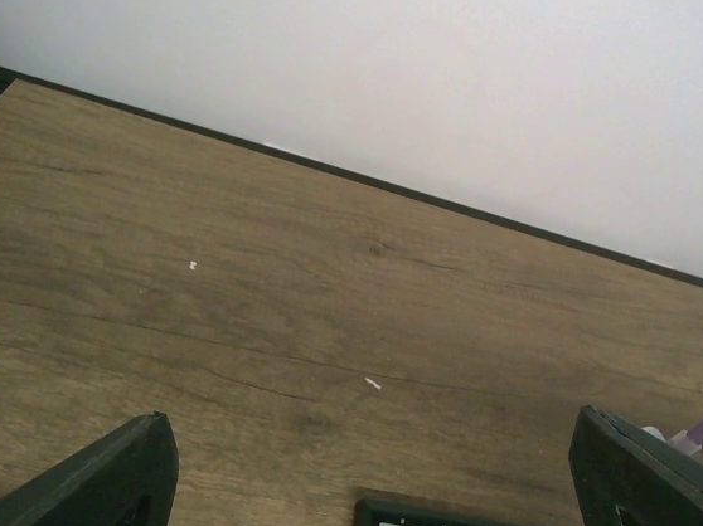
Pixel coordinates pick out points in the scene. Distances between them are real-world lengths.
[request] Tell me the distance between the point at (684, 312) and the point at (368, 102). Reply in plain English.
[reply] approx 47.8 cm
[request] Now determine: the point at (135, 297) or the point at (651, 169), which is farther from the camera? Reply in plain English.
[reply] The point at (651, 169), I'd say.
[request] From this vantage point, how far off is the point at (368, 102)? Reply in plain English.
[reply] Depth: 52.0 cm.
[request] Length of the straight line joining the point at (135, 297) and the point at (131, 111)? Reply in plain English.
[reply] Estimated: 24.8 cm.
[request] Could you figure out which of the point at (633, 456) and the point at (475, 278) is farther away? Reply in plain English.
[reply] the point at (475, 278)
